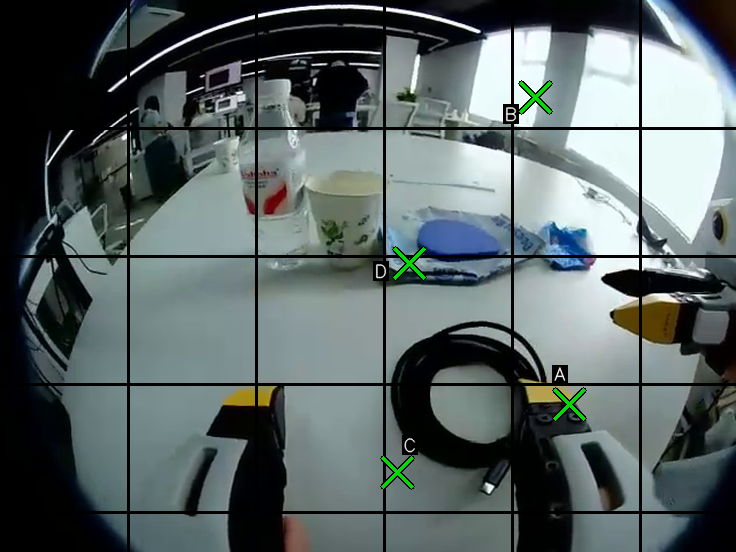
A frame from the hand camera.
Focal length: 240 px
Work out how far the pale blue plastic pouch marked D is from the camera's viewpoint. 23.7 cm
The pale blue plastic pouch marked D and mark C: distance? 18.1 cm
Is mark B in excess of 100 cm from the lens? Yep
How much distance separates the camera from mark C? 11.4 cm
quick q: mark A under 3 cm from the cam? Nope
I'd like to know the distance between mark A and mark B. 361.1 cm
